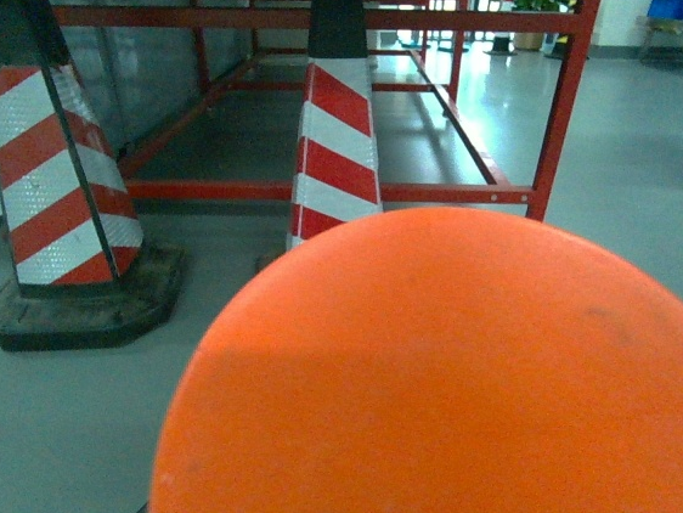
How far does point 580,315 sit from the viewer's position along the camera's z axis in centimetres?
8.0

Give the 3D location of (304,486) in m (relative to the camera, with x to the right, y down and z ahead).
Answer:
(-0.005, 0.033, 0.070)

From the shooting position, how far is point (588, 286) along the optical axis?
8.4 cm

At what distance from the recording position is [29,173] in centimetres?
87.6

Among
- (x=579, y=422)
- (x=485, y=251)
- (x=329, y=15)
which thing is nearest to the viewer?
(x=579, y=422)

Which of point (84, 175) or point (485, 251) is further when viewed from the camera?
point (84, 175)

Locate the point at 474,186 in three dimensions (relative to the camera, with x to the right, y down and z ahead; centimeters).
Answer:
(35.8, -18.9, 131.6)

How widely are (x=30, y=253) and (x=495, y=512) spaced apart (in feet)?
3.49

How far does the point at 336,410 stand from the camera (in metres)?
0.07

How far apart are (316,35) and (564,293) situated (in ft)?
2.79

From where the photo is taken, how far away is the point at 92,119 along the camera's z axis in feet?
3.12

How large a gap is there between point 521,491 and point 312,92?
0.87 meters

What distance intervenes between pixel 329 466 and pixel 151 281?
1066 mm

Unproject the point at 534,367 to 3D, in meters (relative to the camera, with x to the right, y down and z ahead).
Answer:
(0.029, 0.017, 0.073)

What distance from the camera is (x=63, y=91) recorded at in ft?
2.82

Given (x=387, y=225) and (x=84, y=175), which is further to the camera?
(x=84, y=175)

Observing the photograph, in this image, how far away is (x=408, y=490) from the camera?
2.63 inches

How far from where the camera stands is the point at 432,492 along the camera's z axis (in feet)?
0.22

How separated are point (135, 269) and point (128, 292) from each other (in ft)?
0.27

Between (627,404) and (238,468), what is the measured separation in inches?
2.33

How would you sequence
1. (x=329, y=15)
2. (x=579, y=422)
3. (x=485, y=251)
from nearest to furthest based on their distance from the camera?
(x=579, y=422), (x=485, y=251), (x=329, y=15)

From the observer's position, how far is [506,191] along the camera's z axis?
4.226 feet

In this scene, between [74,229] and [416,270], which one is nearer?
[416,270]
